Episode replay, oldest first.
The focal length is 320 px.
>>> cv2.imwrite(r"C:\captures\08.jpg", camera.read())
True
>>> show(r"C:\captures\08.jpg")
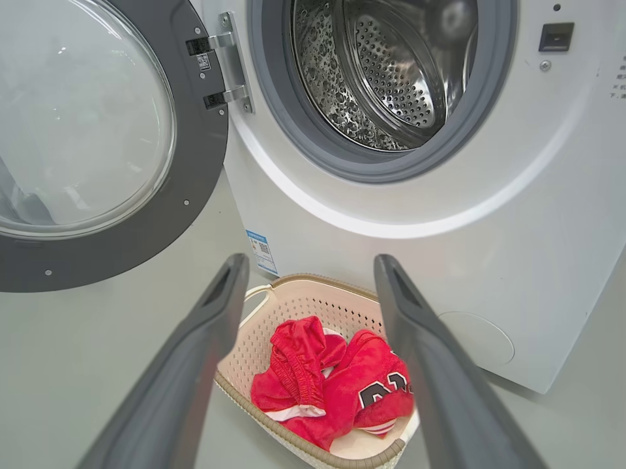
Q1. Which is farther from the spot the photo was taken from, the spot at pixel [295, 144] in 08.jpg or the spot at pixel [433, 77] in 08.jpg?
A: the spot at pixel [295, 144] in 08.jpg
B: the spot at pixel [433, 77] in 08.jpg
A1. B

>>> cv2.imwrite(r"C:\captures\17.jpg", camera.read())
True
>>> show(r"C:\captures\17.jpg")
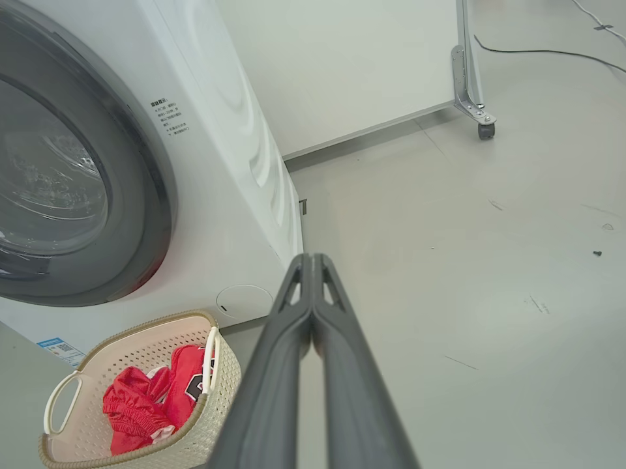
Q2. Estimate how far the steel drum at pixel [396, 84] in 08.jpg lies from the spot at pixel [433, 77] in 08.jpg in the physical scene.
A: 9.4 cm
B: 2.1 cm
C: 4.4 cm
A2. A

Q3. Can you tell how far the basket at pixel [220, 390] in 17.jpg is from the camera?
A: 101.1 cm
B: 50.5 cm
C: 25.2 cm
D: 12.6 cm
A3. B

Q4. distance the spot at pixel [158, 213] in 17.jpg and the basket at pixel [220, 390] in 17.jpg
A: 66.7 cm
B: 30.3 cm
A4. B

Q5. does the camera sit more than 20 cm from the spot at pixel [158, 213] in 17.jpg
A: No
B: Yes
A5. B

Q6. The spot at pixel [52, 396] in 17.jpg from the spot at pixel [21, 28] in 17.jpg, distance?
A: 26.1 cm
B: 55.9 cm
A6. B

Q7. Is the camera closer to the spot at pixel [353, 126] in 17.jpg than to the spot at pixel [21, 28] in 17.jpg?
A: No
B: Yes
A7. A

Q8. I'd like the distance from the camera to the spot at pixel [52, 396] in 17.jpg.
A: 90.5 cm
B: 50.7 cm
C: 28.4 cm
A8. B

